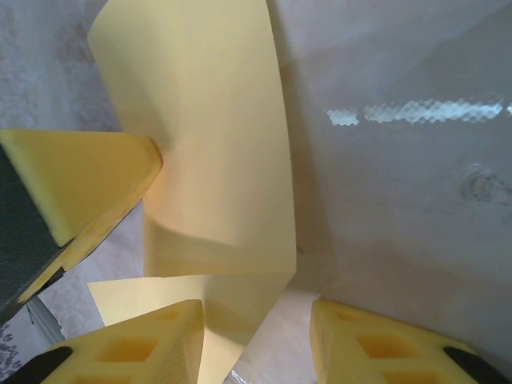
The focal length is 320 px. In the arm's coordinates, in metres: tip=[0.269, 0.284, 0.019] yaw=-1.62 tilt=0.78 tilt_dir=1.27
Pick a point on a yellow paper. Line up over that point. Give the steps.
Yellow paper: at (189, 70)
Going straight down, the gripper lands at: (277, 301)
Offset right in the image ≈ -0.034 m
Offset up in the image ≈ 0.070 m
Image right, in the arm's axes = (cos(yaw), sin(yaw)) = (cos(-1.62), sin(-1.62)) = (-0.049, -0.999)
Image up, in the arm's axes = (-sin(yaw), cos(yaw)) = (0.999, -0.049)
Move = offset right × image right + offset up × image up = -0.034 × (-0.049, -0.999) + 0.070 × (0.999, -0.049) = (0.072, 0.031) m
New position = tip + move = (0.269, 0.284) + (0.072, 0.031) = (0.341, 0.315) m
Distance to move = √(0.072² + 0.031²) = 0.078 m
Already lined up (within 0.02 m)? 0.078 ≥ 0.02, so no
